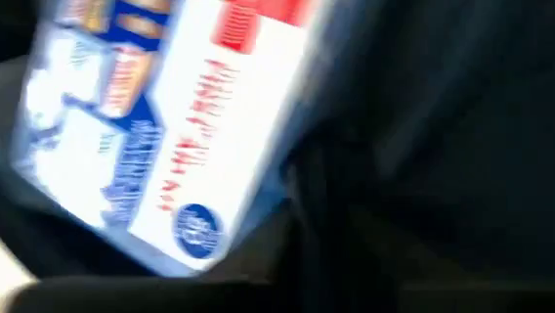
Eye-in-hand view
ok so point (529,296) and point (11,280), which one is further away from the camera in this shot Point (11,280), it's more distant.
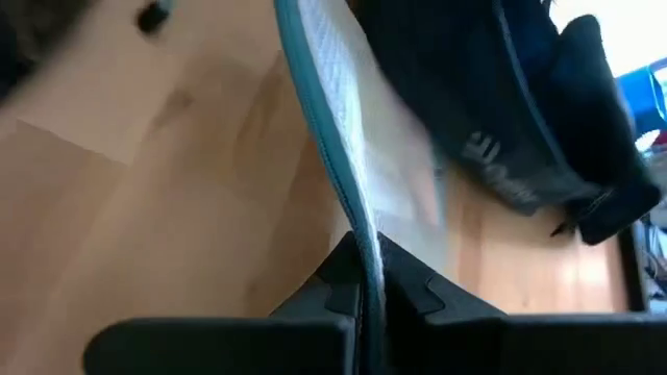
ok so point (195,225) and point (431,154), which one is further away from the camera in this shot Point (431,154), it's more distant.
